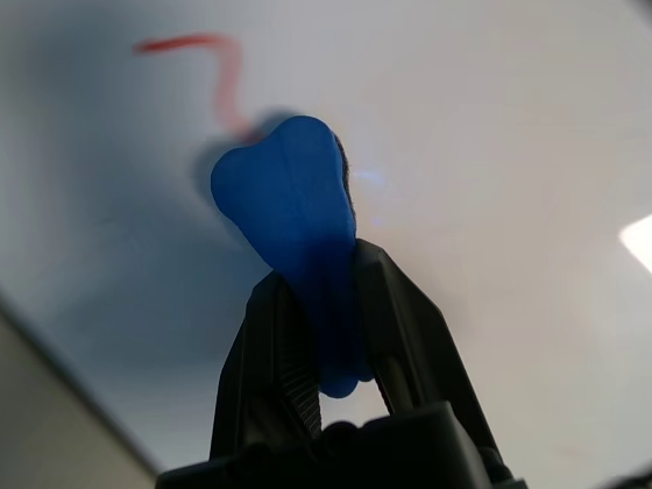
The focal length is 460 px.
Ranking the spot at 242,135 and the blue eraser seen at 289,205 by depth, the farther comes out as the spot at 242,135.
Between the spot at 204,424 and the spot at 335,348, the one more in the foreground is the spot at 335,348.
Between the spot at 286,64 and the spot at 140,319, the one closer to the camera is the spot at 286,64.
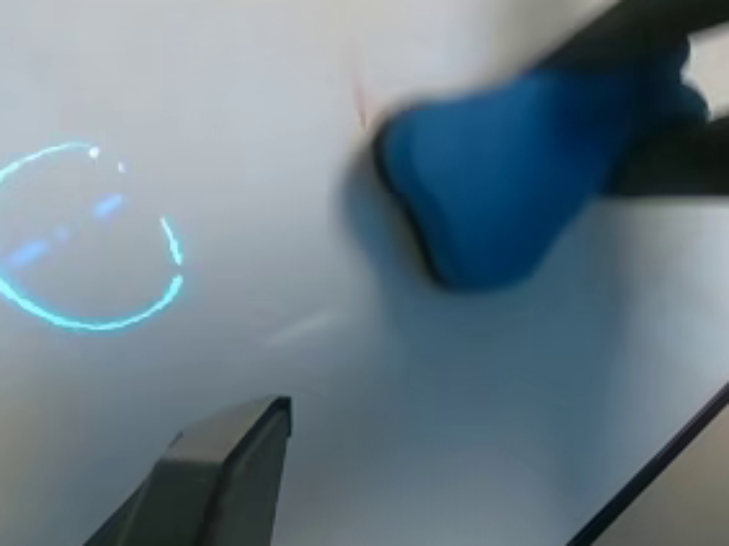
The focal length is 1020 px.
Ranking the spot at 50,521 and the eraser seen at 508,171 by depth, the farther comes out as the eraser seen at 508,171.
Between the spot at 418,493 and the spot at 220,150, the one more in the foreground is the spot at 220,150.
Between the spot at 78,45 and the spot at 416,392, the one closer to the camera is the spot at 78,45.
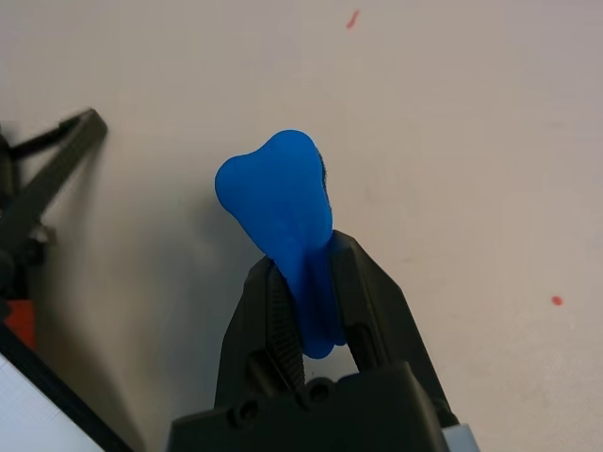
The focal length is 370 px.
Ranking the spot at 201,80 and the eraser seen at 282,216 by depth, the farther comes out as the spot at 201,80.
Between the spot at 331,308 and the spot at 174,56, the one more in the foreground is the spot at 331,308.
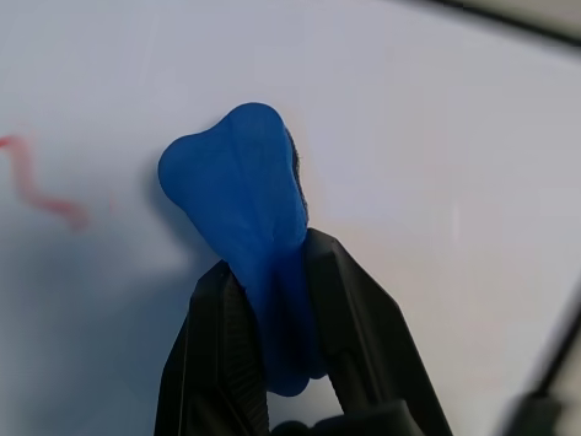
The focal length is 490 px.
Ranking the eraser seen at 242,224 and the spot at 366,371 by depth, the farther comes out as the eraser seen at 242,224.
